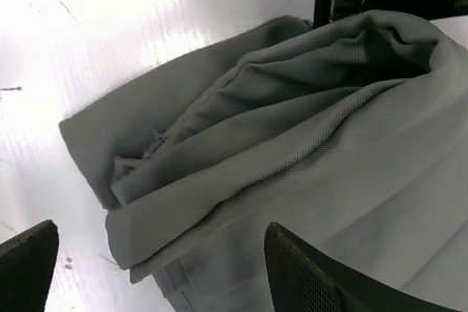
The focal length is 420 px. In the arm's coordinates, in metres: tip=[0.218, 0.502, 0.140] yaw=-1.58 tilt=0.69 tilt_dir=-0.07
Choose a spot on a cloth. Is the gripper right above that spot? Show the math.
Cloth: at (351, 132)
Spot straight below the gripper: (159, 195)
Offset right in the picture ≈ 0.083 m
Offset up in the picture ≈ 0.032 m
Picture right, in the arm's axes = (cos(yaw), sin(yaw)) = (cos(-1.58), sin(-1.58)) = (-0.009, -1.000)
Picture up, in the arm's axes = (-sin(yaw), cos(yaw)) = (1.000, -0.009)
Move = offset right × picture right + offset up × picture up = 0.083 × (-0.009, -1.000) + 0.032 × (1.000, -0.009) = (0.031, -0.083) m
Target = tip + move = (0.218, 0.502) + (0.031, -0.083) = (0.249, 0.419) m
Distance to move = √(0.031² + (-0.083)²) = 0.089 m
Lined up (within 0.02 m)? 0.089 ≥ 0.02, so no
